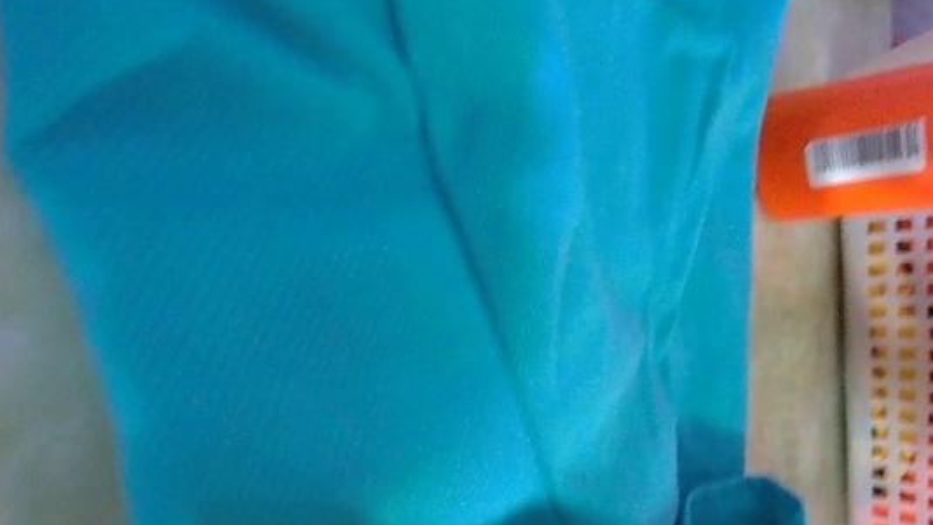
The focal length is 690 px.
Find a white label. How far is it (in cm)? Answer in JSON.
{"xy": [890, 150], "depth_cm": 24.0}
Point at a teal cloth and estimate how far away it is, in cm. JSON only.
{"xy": [391, 199], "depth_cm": 11.9}
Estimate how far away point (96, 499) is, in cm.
9.3
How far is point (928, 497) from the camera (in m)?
0.334
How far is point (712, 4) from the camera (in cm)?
20.7
